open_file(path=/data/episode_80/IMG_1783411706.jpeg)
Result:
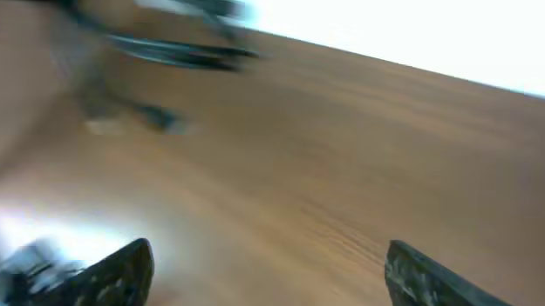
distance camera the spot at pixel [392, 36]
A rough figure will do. 58 centimeters
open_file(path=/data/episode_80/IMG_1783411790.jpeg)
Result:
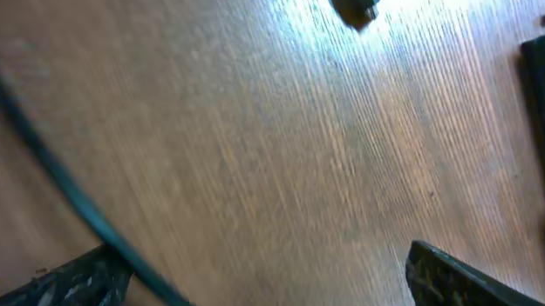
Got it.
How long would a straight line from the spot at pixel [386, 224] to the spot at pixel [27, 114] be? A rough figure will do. 20 centimeters
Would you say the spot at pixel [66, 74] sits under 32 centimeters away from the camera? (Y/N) Y
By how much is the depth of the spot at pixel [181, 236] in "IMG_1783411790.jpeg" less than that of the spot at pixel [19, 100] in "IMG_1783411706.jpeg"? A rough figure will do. 66 centimeters
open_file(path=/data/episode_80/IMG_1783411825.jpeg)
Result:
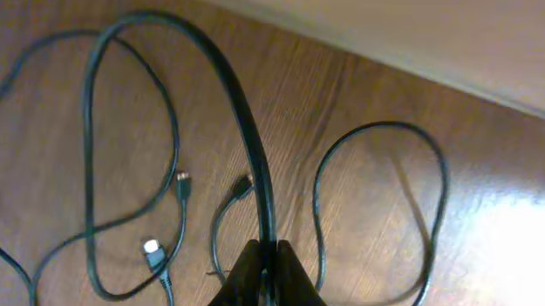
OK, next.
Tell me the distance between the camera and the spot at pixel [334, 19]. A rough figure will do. 28 centimeters
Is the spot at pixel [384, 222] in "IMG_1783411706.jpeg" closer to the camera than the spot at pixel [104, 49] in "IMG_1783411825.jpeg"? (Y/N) N
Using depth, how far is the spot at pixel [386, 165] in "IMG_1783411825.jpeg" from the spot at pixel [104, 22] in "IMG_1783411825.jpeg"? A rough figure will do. 36 centimeters
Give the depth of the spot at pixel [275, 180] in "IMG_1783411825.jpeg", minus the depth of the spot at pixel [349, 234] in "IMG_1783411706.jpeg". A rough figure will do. -18 centimeters
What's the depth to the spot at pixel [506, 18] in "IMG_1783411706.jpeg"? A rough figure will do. 46 centimeters
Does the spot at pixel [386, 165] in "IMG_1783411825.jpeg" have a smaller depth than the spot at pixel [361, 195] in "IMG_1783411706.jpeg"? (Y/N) Y
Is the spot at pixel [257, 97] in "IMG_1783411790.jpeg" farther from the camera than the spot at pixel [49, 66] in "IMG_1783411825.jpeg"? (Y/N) N
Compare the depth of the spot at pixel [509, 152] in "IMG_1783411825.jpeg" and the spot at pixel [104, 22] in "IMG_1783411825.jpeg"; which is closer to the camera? The spot at pixel [509, 152] in "IMG_1783411825.jpeg"
